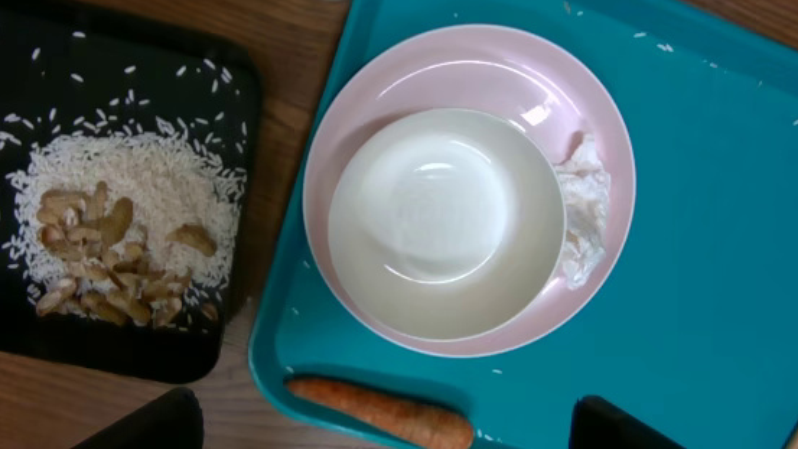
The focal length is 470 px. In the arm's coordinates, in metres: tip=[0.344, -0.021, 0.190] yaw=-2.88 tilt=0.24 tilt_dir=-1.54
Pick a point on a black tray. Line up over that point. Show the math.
Black tray: pixel (6, 83)
Where the gripper would land: (369, 234)
Offset right in the image ~ -0.200 m
Offset up in the image ~ 0.084 m
Image right, in the arm's axes = (cos(yaw), sin(yaw)) = (cos(-2.88), sin(-2.88)) = (-0.966, -0.259)
Image up, in the arm's axes = (-sin(yaw), cos(yaw)) = (0.259, -0.966)
Move = offset right * image right + offset up * image up = -0.200 * (-0.966, -0.259) + 0.084 * (0.259, -0.966) = (0.215, -0.029) m
Goal = tip + move = (0.344, -0.021) + (0.215, -0.029) = (0.559, -0.050) m
Distance to move = sqrt(0.215**2 + (-0.029)**2) = 0.217 m
Lined up before moving (within 0.02 m)? 0.217 >= 0.02, so no
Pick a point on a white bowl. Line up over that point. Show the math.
White bowl: pixel (449, 210)
Where the gripper would land: (369, 234)
Offset right in the image ~ 0.047 m
Offset up in the image ~ 0.013 m
Image right, in the arm's axes = (cos(yaw), sin(yaw)) = (cos(-2.88), sin(-2.88)) = (-0.966, -0.259)
Image up, in the arm's axes = (-sin(yaw), cos(yaw)) = (0.259, -0.966)
Move = offset right * image right + offset up * image up = 0.047 * (-0.966, -0.259) + 0.013 * (0.259, -0.966) = (-0.042, -0.025) m
Goal = tip + move = (0.344, -0.021) + (-0.042, -0.025) = (0.302, -0.046) m
Distance to move = sqrt((-0.042)**2 + (-0.025)**2) = 0.049 m
Lined up before moving (within 0.02 m)? 0.049 >= 0.02, so no
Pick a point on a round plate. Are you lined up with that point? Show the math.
Round plate: pixel (488, 68)
Where the gripper would land: (369, 234)
Offset right in the image ~ 0.065 m
Offset up in the image ~ 0.092 m
Image right, in the arm's axes = (cos(yaw), sin(yaw)) = (cos(-2.88), sin(-2.88)) = (-0.966, -0.259)
Image up, in the arm's axes = (-sin(yaw), cos(yaw)) = (0.259, -0.966)
Move = offset right * image right + offset up * image up = 0.065 * (-0.966, -0.259) + 0.092 * (0.259, -0.966) = (-0.039, -0.106) m
Goal = tip + move = (0.344, -0.021) + (-0.039, -0.106) = (0.305, -0.127) m
Distance to move = sqrt((-0.039)**2 + (-0.106)**2) = 0.113 m
Lined up (within 0.02 m)? 0.113 >= 0.02, so no
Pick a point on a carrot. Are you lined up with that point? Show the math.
Carrot: pixel (430, 426)
Where the gripper would land: (369, 234)
Offset right in the image ~ 0.037 m
Offset up in the image ~ -0.121 m
Image right, in the arm's axes = (cos(yaw), sin(yaw)) = (cos(-2.88), sin(-2.88)) = (-0.966, -0.259)
Image up, in the arm's axes = (-sin(yaw), cos(yaw)) = (0.259, -0.966)
Move = offset right * image right + offset up * image up = 0.037 * (-0.966, -0.259) + (-0.121) * (0.259, -0.966) = (-0.067, 0.107) m
Goal = tip + move = (0.344, -0.021) + (-0.067, 0.107) = (0.277, 0.086) m
Distance to move = sqrt((-0.067)**2 + 0.107**2) = 0.126 m
Lined up (within 0.02 m)? 0.126 >= 0.02, so no
